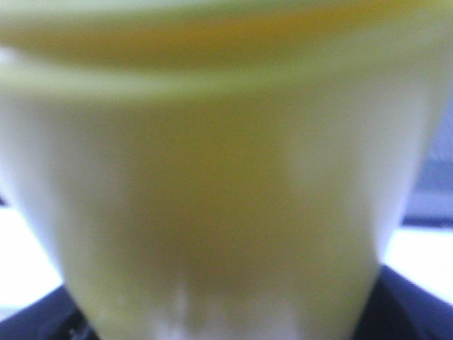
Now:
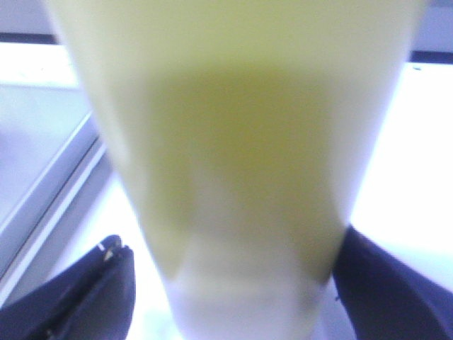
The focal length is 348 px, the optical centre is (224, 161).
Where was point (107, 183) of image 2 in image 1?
out of view
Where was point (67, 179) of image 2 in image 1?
out of view
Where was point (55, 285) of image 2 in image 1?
on the gripper
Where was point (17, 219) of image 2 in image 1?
out of view
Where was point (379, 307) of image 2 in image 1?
on the gripper
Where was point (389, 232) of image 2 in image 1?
out of view
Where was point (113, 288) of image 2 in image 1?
on the gripper
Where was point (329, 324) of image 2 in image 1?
out of view
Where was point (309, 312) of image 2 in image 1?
out of view
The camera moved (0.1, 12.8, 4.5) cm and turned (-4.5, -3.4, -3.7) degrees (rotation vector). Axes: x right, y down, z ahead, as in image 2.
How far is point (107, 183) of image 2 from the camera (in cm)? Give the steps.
Same point in image 1: out of view, so can't triangulate
Depth by eye ~ 20.5 cm
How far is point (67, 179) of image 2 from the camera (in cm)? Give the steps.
Same point in image 1: out of view, so can't triangulate
Depth by eye ~ 18.1 cm
